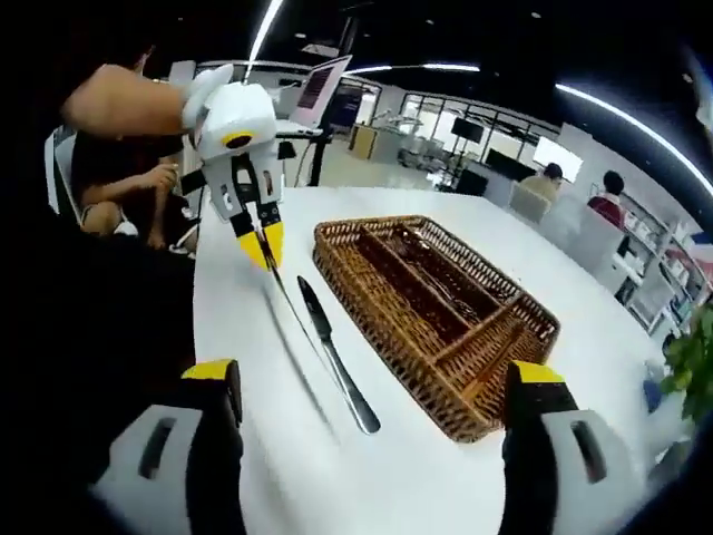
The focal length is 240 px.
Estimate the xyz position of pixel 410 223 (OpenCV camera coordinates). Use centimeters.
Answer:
(8.3, -7.4, 46.7)

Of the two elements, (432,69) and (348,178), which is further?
(432,69)

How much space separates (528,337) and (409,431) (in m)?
0.252

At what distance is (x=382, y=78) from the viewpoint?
4.833 m

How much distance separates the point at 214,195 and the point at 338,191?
47.6 cm

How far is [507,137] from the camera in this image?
404.6 cm

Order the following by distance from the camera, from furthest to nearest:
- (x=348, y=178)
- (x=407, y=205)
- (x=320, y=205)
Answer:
(x=348, y=178)
(x=407, y=205)
(x=320, y=205)

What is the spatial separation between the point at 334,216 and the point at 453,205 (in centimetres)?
51.4

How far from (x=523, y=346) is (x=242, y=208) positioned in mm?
408

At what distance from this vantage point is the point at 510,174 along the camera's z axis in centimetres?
374.0

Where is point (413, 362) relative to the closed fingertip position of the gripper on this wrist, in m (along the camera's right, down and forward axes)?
(0.029, 0.039, 0.071)

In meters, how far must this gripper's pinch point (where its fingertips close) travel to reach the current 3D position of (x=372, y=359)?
0.123

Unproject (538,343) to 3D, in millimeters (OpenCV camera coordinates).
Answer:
(270, 134, 286)

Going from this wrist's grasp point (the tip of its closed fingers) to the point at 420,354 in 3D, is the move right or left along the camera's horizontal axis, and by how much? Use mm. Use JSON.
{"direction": "right", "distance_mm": 34}

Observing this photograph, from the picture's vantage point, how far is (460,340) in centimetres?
21.9

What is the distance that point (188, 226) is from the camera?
660 millimetres

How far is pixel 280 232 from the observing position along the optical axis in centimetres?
23.6

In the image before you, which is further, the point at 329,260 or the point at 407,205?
the point at 407,205

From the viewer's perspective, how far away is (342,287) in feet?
0.949

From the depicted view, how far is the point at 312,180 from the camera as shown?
0.838m

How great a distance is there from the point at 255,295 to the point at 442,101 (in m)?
6.088

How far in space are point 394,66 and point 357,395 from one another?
592.2 centimetres

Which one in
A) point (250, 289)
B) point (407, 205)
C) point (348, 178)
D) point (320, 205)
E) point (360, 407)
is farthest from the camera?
point (348, 178)

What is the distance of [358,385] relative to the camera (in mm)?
209

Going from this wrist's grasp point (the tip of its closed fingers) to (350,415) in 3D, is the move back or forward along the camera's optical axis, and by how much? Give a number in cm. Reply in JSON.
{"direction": "forward", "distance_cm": 5.3}

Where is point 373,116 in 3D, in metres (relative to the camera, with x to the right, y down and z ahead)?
(0.108, -3.587, 5.091)

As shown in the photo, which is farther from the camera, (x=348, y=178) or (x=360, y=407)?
(x=348, y=178)
